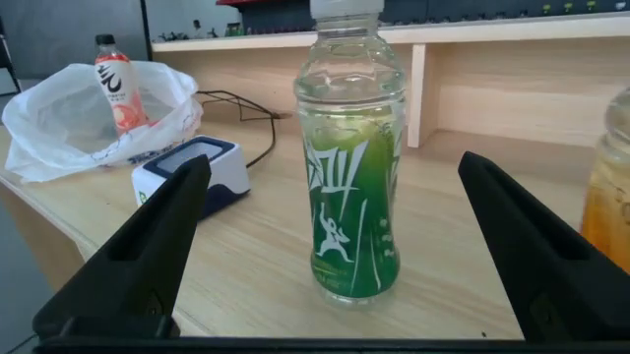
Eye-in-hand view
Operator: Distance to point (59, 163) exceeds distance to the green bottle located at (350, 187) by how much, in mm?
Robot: 356
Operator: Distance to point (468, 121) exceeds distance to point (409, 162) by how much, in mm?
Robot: 71
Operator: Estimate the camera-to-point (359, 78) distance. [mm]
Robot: 163
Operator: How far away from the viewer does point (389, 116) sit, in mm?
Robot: 175
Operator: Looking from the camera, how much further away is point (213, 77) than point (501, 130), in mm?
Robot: 377
